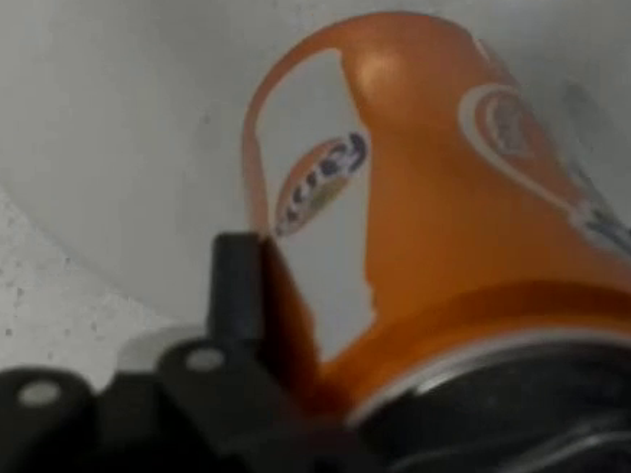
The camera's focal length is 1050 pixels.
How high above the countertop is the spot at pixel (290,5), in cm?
0.0 centimeters
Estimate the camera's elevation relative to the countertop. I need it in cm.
26.5 centimeters
